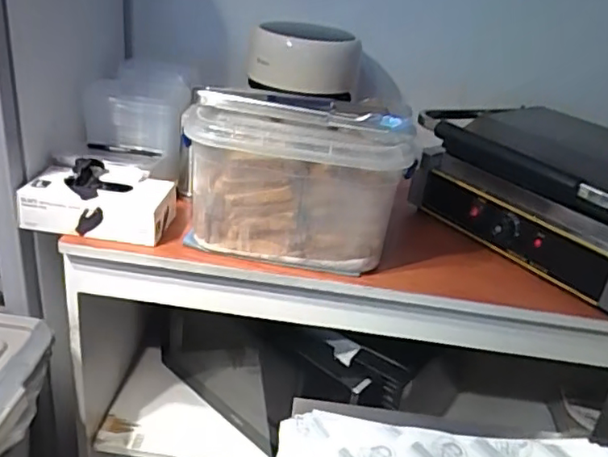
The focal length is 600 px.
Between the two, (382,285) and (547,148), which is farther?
(547,148)

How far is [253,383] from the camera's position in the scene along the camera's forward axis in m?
1.26

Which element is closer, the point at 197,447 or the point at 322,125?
the point at 322,125

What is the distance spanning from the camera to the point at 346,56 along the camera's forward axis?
1160 millimetres

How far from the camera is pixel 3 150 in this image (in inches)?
36.34

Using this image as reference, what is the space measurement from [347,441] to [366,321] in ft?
0.93

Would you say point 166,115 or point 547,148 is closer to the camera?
point 166,115

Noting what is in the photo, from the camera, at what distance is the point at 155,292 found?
0.95 m

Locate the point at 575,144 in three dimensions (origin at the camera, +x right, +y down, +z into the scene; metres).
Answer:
(0.564, -0.175, 1.252)

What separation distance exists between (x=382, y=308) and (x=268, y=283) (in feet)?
0.60

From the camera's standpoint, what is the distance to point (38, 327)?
0.96 meters

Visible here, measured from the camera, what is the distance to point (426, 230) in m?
1.15

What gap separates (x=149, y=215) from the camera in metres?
0.90

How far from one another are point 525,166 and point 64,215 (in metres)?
0.80

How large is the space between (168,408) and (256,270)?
0.46 meters

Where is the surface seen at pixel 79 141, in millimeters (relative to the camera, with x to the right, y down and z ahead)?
(-408, -157, 1093)

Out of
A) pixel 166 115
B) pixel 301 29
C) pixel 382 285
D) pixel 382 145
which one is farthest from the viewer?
pixel 301 29

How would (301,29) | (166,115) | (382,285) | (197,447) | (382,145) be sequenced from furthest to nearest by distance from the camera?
(301,29) → (197,447) → (166,115) → (382,285) → (382,145)

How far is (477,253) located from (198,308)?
18.43 inches

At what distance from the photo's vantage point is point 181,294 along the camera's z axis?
944 mm

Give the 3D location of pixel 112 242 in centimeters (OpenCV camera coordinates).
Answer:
(-28.9, 2.1, 90.8)

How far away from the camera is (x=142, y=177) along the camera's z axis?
0.96 m

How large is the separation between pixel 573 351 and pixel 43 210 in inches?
32.95
